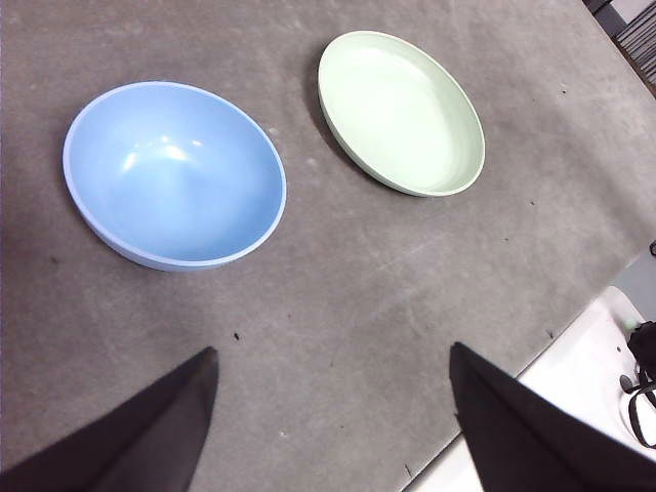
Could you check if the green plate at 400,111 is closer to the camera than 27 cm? No.
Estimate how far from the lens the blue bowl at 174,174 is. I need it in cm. 34.0 cm.
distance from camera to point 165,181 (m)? 0.334 m.
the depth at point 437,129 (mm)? 517 mm.
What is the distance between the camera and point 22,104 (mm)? 325 mm.
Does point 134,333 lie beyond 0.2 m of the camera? Yes.
